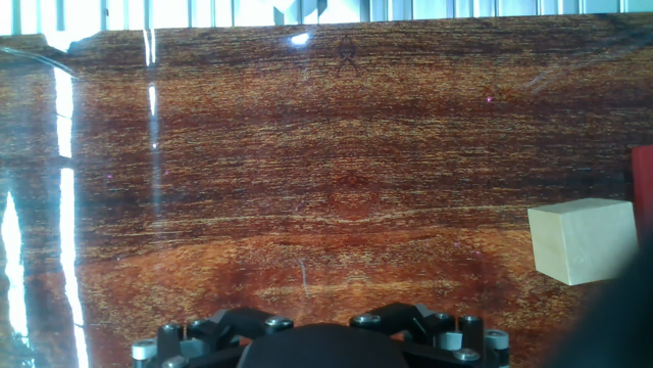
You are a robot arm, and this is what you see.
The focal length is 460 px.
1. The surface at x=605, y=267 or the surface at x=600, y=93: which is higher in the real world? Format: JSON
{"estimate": "surface at x=605, y=267"}
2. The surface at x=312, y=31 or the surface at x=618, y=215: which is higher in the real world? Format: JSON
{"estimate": "surface at x=618, y=215"}
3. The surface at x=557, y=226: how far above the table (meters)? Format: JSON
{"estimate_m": 0.053}
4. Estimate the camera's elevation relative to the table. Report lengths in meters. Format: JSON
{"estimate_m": 0.423}
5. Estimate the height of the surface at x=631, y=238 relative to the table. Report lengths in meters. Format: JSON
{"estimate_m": 0.061}
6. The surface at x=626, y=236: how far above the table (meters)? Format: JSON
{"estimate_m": 0.061}
